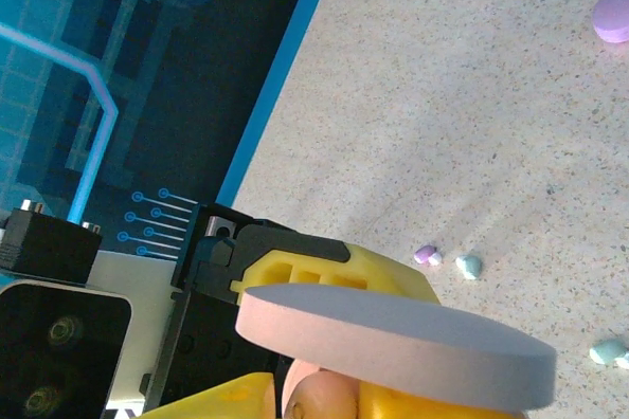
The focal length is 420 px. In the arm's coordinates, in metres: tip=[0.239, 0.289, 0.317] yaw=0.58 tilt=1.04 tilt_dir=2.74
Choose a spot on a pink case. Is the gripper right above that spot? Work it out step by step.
Pink case: pixel (621, 13)
Spot straight below the gripper: (316, 394)
Gap right in the picture: about 0.073 m
Gap up in the picture: about 0.276 m
Picture right, in the arm's axes = (cos(yaw), sin(yaw)) = (cos(0.58), sin(0.58)) = (0.836, 0.548)
Picture up, in the arm's axes = (-sin(yaw), cos(yaw)) = (-0.548, 0.836)
Move = gap right * picture right + gap up * picture up = 0.073 * (0.836, 0.548) + 0.276 * (-0.548, 0.836) = (-0.090, 0.271) m
Goal = tip + move = (0.239, 0.289) + (-0.090, 0.271) = (0.149, 0.560) m
Length of the move = sqrt((-0.090)^2 + 0.271^2) = 0.286 m
Lined up (within 0.02 m)? 0.286 >= 0.02, so no
